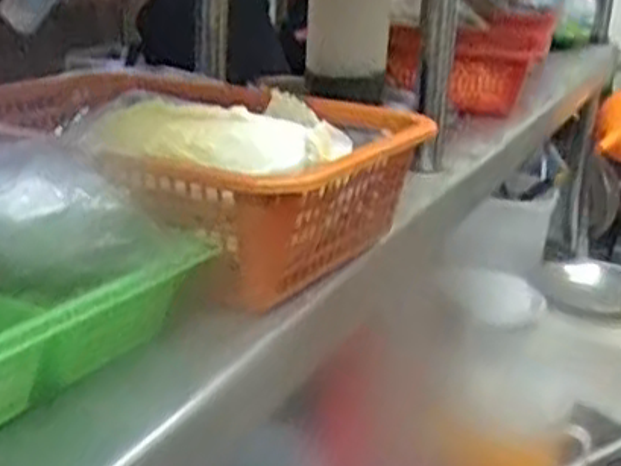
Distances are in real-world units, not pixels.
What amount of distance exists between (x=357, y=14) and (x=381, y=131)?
147 millimetres

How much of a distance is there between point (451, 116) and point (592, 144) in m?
1.52

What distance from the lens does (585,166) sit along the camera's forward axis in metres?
2.34

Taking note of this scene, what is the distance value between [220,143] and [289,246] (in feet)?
0.25

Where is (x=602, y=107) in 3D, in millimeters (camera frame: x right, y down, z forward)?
(747, -323, 2410)

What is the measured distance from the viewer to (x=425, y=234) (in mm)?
843

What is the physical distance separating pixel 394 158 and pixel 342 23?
0.19m

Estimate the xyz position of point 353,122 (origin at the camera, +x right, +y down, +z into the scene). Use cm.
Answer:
(3.0, -7.9, 66.5)

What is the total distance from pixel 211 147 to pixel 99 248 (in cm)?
11.1

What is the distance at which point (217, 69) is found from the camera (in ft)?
3.26

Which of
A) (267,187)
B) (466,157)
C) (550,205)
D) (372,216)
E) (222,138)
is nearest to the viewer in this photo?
(267,187)

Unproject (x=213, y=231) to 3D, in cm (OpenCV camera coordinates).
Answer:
(-5.4, -0.1, 51.8)

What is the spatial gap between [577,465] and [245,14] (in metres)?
0.61

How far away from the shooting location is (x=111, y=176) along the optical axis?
53.1cm

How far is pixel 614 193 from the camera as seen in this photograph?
2.44m

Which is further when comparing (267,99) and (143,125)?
(267,99)

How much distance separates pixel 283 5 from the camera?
863 millimetres

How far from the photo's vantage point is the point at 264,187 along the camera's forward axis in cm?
49.0

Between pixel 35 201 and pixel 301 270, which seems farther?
pixel 301 270

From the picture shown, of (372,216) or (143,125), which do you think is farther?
(372,216)

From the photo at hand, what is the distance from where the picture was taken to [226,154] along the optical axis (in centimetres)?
53.5

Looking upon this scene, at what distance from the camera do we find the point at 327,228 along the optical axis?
0.56 m

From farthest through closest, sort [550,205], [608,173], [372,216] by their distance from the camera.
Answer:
[608,173] → [550,205] → [372,216]
